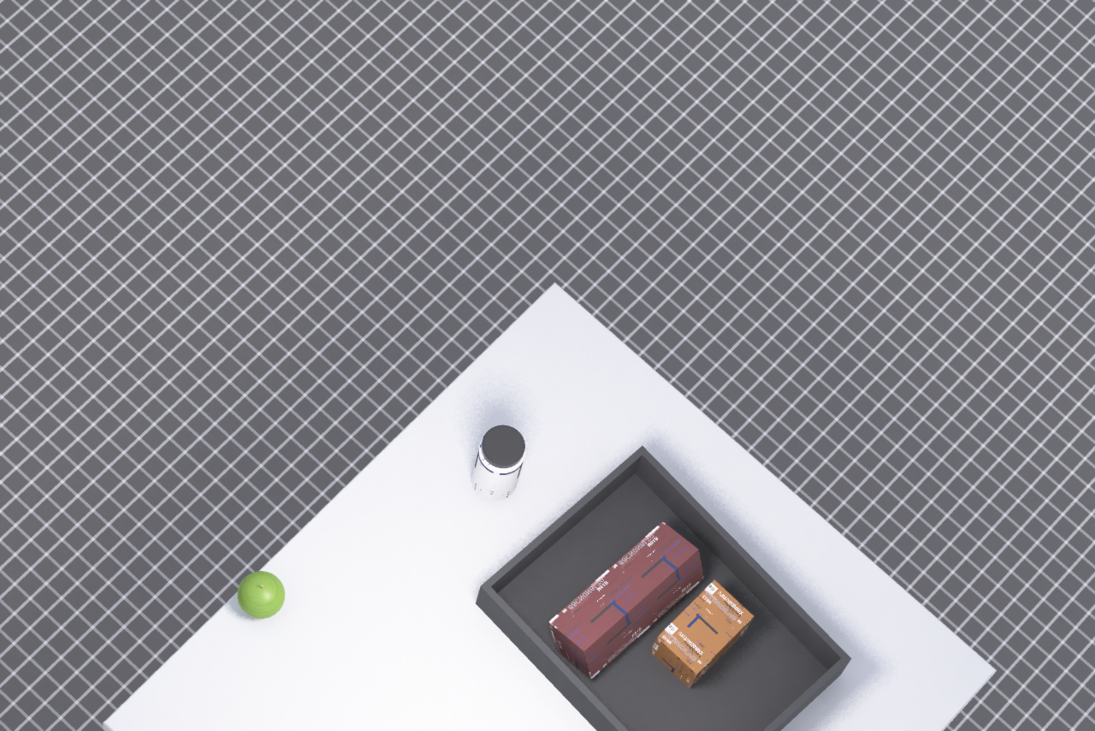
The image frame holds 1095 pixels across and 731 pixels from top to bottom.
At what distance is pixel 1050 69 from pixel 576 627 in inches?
70.83

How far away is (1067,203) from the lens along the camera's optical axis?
217.47 inches

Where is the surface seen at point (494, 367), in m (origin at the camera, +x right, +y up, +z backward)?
(-0.074, -0.003, -4.484)

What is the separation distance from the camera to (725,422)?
5304 mm

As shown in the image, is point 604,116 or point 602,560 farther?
point 604,116

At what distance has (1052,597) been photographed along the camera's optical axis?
5251mm

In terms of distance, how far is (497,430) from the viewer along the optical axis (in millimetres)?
4300

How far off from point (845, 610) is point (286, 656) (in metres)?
0.758

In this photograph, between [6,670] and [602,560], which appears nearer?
[602,560]

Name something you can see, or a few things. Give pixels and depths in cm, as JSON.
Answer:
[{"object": "jar", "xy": [499, 463], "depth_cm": 428.4}]

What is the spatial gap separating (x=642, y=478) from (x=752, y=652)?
28.2 cm

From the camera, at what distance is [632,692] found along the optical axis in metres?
4.327

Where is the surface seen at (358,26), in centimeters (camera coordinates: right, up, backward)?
(-31.9, 57.4, -550.4)

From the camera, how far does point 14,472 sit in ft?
16.865

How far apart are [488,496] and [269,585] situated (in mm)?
331

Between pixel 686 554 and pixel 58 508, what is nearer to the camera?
pixel 686 554

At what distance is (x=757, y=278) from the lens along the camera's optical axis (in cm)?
540.8

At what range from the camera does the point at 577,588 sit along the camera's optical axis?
4.373 meters
